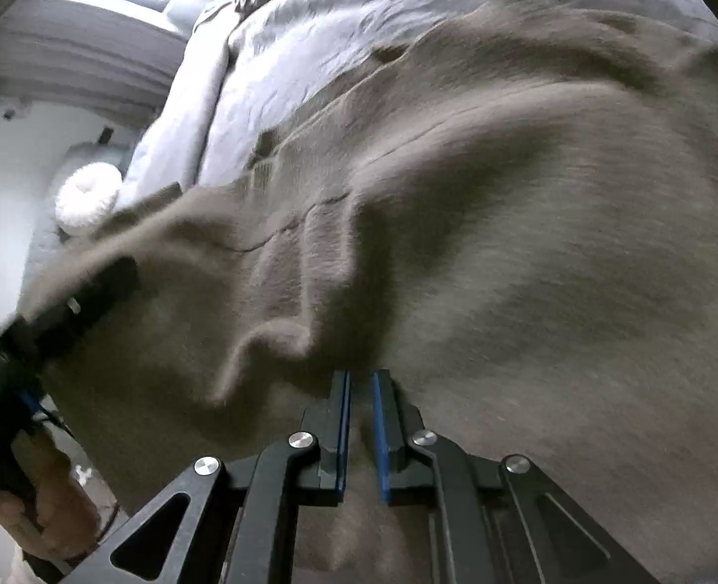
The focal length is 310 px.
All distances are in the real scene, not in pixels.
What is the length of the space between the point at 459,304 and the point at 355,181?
8.7 cm

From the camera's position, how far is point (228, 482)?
67 millimetres

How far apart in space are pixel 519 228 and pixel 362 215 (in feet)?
0.24

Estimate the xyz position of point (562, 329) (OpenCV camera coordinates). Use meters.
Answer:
(0.074, 0.013, 0.093)

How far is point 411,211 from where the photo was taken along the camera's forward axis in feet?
0.45

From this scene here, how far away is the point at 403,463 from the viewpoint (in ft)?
0.25

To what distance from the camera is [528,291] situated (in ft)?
0.33

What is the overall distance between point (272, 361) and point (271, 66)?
346 mm

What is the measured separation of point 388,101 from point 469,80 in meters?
0.05

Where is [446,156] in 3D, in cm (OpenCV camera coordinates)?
(3.9, -6.1, 12.5)

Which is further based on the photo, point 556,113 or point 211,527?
point 556,113

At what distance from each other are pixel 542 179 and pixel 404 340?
9.1cm

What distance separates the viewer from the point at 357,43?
0.639ft

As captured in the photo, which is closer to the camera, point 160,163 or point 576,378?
point 576,378

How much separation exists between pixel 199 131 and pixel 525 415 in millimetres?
509

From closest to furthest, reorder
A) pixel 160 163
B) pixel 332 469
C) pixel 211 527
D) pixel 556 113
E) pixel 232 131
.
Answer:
pixel 211 527, pixel 332 469, pixel 556 113, pixel 232 131, pixel 160 163

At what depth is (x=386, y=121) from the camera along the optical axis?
159mm

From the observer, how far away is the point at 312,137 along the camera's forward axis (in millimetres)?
201

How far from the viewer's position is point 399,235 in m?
0.14

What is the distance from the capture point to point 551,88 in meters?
0.10

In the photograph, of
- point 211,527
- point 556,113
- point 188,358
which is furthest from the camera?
point 188,358

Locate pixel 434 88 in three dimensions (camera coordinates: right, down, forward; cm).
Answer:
(4.2, -11.4, 14.1)

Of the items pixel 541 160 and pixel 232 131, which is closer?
pixel 541 160
